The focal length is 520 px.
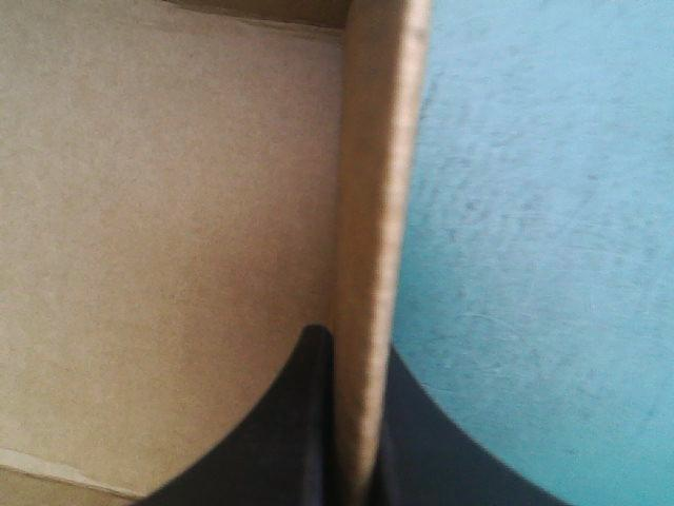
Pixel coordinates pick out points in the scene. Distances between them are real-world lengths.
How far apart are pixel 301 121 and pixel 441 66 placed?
0.08 metres

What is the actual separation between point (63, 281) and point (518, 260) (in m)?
0.18

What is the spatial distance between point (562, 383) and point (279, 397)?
0.18 meters

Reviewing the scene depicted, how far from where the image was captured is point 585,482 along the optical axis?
0.759ft

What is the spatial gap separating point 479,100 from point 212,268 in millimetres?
133

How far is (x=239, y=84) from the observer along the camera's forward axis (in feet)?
0.58

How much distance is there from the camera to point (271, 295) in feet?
0.62

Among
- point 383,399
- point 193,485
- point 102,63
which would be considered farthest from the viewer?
point 102,63

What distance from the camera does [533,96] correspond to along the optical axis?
224 millimetres

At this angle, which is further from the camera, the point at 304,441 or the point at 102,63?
the point at 102,63

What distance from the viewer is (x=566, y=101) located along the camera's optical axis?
222mm

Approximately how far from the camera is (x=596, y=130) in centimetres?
22.2

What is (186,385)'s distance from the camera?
0.640 feet

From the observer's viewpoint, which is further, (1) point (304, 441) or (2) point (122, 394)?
(2) point (122, 394)

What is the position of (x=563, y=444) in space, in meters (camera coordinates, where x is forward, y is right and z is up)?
(0.231, 0.100, -0.095)

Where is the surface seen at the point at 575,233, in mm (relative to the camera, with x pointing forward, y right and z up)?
(225, 103, -2)

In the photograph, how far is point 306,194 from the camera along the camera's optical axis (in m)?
0.18

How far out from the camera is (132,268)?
0.19 meters

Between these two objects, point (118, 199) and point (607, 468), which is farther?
point (607, 468)

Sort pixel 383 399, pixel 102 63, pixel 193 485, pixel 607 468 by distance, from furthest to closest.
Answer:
pixel 607 468
pixel 102 63
pixel 383 399
pixel 193 485

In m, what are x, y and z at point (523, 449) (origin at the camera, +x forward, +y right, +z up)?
(0.233, 0.083, -0.098)

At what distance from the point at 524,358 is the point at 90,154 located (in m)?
0.20

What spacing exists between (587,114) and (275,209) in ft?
0.46
